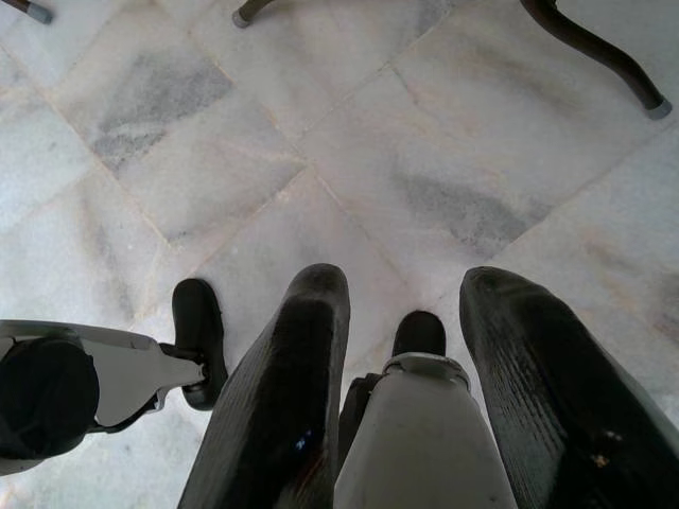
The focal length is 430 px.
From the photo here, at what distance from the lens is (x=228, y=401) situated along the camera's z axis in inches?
2.43

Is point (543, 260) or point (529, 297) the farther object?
point (543, 260)

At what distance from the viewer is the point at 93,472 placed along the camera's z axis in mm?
667

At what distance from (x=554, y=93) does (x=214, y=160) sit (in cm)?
52.0

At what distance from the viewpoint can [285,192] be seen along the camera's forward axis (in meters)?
0.658

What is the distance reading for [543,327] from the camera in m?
0.067

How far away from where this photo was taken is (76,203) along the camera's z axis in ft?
2.345

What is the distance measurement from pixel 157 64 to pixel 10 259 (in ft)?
1.379

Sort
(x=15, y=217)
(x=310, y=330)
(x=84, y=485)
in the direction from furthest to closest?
(x=15, y=217)
(x=84, y=485)
(x=310, y=330)

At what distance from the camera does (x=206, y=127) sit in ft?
2.253

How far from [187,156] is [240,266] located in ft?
0.663

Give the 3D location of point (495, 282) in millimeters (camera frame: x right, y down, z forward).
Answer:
(32, 7, 87)

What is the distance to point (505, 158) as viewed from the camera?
2.015 feet

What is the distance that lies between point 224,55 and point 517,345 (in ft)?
2.422

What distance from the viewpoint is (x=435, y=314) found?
61.7cm

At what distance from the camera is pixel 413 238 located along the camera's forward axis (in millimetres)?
626

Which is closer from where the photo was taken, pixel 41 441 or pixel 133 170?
pixel 41 441

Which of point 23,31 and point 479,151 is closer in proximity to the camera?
point 479,151

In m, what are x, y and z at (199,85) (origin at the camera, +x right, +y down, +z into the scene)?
(-0.229, -0.266, 0.695)

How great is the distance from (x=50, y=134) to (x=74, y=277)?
25.8 centimetres

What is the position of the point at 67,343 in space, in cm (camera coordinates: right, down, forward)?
(-21.2, 7.4, 32.8)

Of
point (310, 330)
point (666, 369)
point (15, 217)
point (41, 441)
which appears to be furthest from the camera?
point (15, 217)

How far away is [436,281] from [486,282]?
0.540 metres
